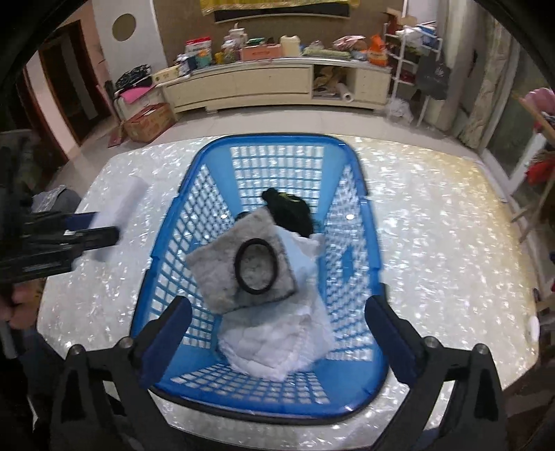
> Is the pearly white table near column 434, row 215 further back in the scene than the surface at column 286, row 143?
Yes.
> Is the surface at column 317, row 335 further back in the scene than the surface at column 309, row 217?
No.
> Is the surface at column 279, row 118 further back in the scene than the surface at column 258, row 296?
Yes.
> Is the surface at column 238, row 84 further back in the scene than the surface at column 457, row 166?
Yes.
